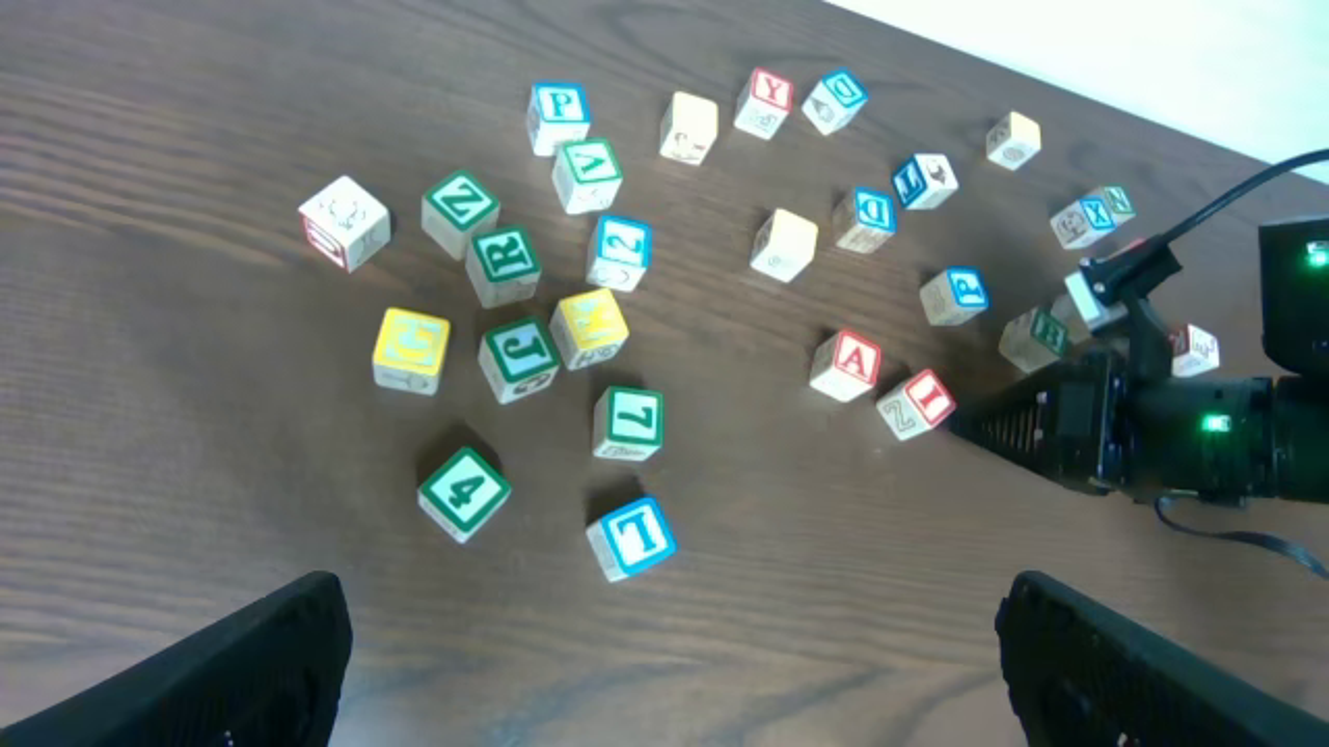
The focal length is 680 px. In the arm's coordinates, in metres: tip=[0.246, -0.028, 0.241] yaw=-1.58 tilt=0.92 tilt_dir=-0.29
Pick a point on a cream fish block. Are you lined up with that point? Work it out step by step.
Cream fish block: at (785, 237)
Spot straight below the gripper: (480, 652)
Error right in the picture: about 0.155 m
Error up in the picture: about 0.242 m
Picture right, in the arm's axes = (cos(yaw), sin(yaw)) = (cos(-1.58), sin(-1.58)) = (-0.009, -1.000)
Picture up, in the arm's axes = (-sin(yaw), cos(yaw)) = (1.000, -0.009)
Move = error right * picture right + error up * picture up = 0.155 * (-0.009, -1.000) + 0.242 * (1.000, -0.009) = (0.241, -0.157) m
Goal = tip + move = (0.246, -0.028) + (0.241, -0.157) = (0.487, -0.185) m
Distance to move = sqrt(0.241^2 + (-0.157)^2) = 0.288 m
Lined up (within 0.02 m)? 0.288 >= 0.02, so no
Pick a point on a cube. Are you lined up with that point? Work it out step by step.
Cube: at (412, 333)
Spot straight below the gripper: (480, 652)
Error right in the picture: about -0.051 m
Error up in the picture: about 0.140 m
Picture right, in the arm's axes = (cos(yaw), sin(yaw)) = (cos(-1.58), sin(-1.58)) = (-0.009, -1.000)
Picture up, in the arm's axes = (-sin(yaw), cos(yaw)) = (1.000, -0.009)
Move = error right * picture right + error up * picture up = -0.051 * (-0.009, -1.000) + 0.140 * (1.000, -0.009) = (0.140, 0.050) m
Goal = tip + move = (0.246, -0.028) + (0.140, 0.050) = (0.386, 0.022) m
Distance to move = sqrt(0.140^2 + 0.050^2) = 0.149 m
Lined up (within 0.02 m)? 0.149 >= 0.02, so no
